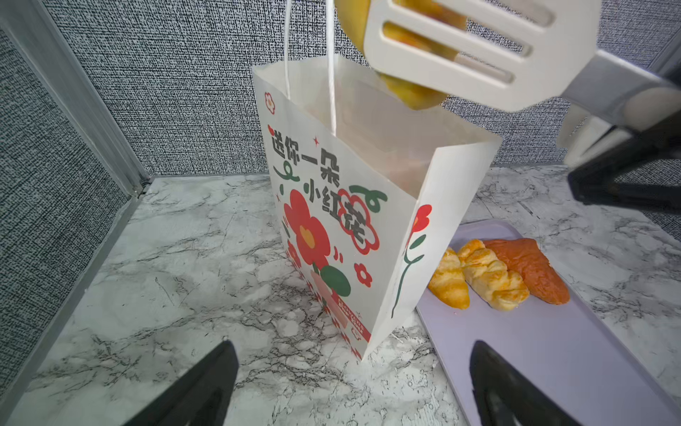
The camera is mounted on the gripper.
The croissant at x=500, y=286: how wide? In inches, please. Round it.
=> 2
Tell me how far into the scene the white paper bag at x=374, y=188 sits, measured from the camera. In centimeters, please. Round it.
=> 14
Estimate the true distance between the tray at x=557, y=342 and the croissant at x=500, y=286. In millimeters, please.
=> 105
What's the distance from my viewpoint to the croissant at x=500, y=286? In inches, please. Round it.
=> 14
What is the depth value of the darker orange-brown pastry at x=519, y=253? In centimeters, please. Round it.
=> 39
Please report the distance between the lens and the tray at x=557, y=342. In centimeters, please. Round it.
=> 34
